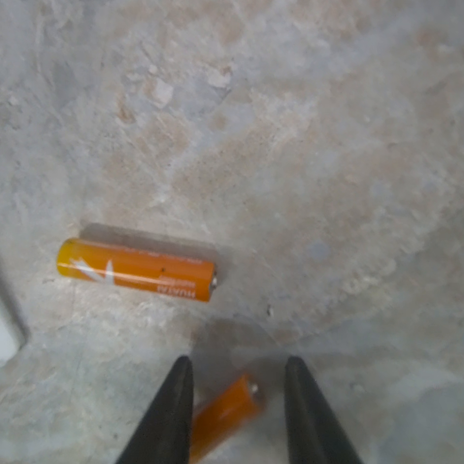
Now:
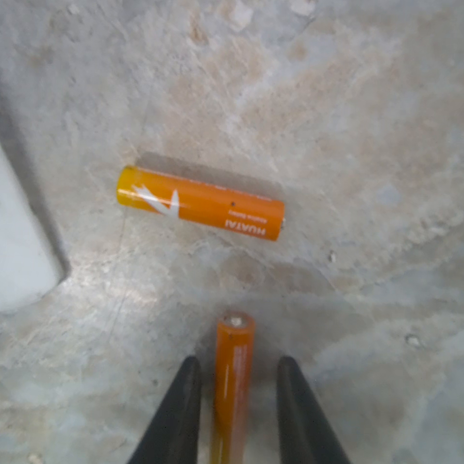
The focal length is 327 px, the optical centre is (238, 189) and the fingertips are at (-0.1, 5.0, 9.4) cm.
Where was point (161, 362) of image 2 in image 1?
[120, 417]
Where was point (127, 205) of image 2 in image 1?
[68, 276]
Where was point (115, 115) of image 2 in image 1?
[57, 192]
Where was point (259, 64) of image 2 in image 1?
[184, 135]
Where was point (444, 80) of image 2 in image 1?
[361, 136]
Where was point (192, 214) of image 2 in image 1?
[126, 282]
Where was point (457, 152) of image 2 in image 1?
[382, 203]
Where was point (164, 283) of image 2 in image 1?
[116, 343]
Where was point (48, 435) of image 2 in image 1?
out of view
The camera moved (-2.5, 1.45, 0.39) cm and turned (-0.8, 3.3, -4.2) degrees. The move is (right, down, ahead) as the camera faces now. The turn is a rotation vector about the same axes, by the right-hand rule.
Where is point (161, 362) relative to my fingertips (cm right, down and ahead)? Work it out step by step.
In image 1: (120, 417)
Lens distortion: small
Corrected for the turn = (120, 417) rotated by (0.8, -3.3, 4.2) degrees = (83, 406)
Disparity in x = 83 - 161 = -78 px
Pixels from centre = 83 - 238 = -155 px
Depth = (focal length * move right - pixels from centre * move ahead) / disparity = (327 * (-2.5) - (-155) * 0.39) / (-78) = (-817.5 - (-60.45)) / (-78) = -757.05 / (-78) = 9.7 cm
Right of the camera ~ -2.3 cm
Down from the camera ~ 4.8 cm
Offset = (right, down, depth) - fingertips = (-2.3, 4.8, 9.7) - (-0.1, 5.0, 9.4) = (-2.2, -0.2, 0.3) cm
Between the fingers? maybe
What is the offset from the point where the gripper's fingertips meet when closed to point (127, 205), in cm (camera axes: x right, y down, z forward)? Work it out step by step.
In image 1: (68, 276)
Lens distortion: small
Corrected for the turn = (68, 276) rotated by (0.8, -3.3, 4.2) degrees = (38, 260)
Disparity in x = 38 - 127 = -89 px
Pixels from centre = 38 - 238 = -200 px
Depth = (focal length * move right - pixels from centre * move ahead) / disparity = (327 * (-2.5) - (-200) * 0.39) / (-89) = (-817.5 - (-78)) / (-89) = -739.5 / (-89) = 8.3 cm
Right of the camera = (x - centre x) * depth / focal length = (127 - 238) * 8.3 / 327 = -2.8 cm
Down from the camera = (y - centre y) * depth / focal length = (205 - 189) * 8.3 / 327 = 0.4 cm
Offset = (right, down, depth) - fingertips = (-2.8, 0.4, 8.3) - (-0.1, 5.0, 9.4) = (-2.7, -4.6, -1.1) cm
Between the fingers? no
